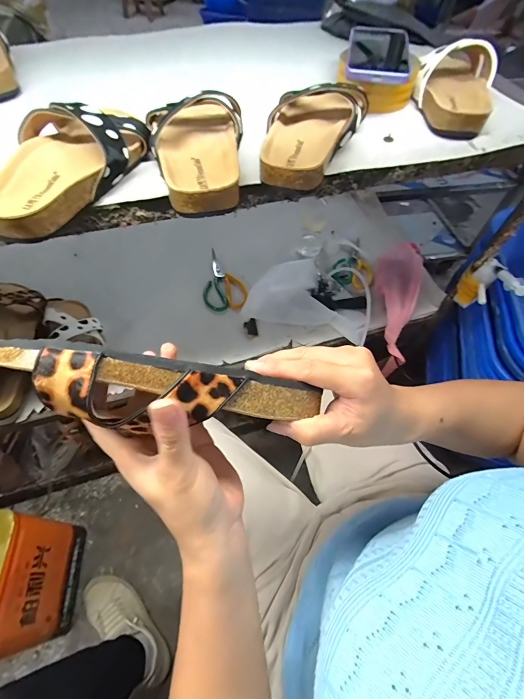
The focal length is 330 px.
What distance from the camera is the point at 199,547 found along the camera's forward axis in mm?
227

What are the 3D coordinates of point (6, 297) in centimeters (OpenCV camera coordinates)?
(-48.6, -10.1, 62.7)

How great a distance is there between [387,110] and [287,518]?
616mm

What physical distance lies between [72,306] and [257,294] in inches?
15.84

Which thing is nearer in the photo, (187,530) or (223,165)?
(187,530)

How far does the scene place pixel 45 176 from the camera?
30.6 cm

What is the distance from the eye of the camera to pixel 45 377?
0.18 metres

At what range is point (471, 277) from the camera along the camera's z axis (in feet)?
2.13

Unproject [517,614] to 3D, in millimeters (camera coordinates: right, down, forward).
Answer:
(129, 133, 176)

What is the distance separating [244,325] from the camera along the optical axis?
75.0 centimetres

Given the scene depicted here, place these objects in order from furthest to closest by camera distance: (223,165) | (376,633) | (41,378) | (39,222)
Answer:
(223,165), (39,222), (376,633), (41,378)

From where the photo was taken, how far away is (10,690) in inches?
18.73

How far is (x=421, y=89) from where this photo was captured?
1.469 feet

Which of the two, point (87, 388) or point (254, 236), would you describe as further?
point (254, 236)

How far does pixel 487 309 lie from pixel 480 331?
0.06 m

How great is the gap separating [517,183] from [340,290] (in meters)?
0.81

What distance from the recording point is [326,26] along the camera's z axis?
61.0cm

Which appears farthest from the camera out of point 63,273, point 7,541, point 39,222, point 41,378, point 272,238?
point 272,238

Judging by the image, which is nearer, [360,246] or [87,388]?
[87,388]

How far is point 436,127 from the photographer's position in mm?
417

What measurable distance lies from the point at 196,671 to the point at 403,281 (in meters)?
0.76

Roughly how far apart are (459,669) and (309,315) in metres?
0.63

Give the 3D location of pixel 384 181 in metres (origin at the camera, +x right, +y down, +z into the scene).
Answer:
(0.153, -0.210, 0.405)
